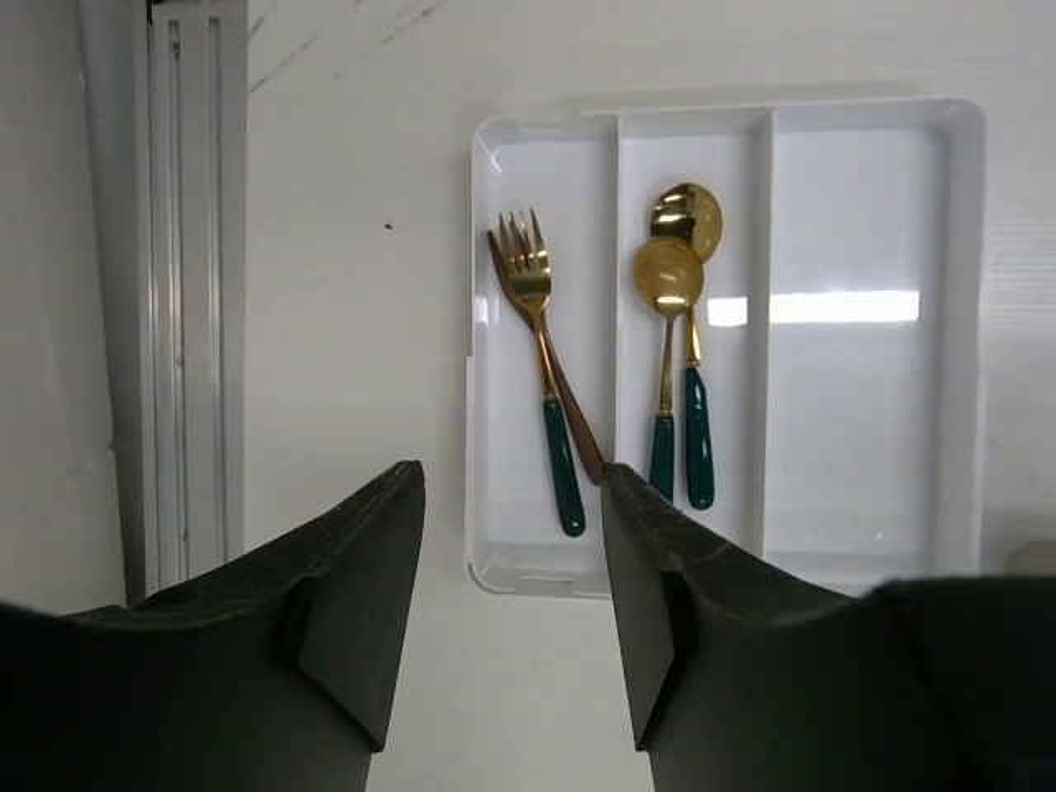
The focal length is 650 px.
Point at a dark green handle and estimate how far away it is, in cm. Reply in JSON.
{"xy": [566, 487], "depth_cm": 38.1}
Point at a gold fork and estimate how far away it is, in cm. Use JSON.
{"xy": [525, 256], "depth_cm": 37.7}
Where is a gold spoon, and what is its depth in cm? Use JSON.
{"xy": [669, 273], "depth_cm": 36.4}
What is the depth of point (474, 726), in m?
0.41
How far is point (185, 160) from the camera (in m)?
0.43
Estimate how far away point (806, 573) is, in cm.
37.4
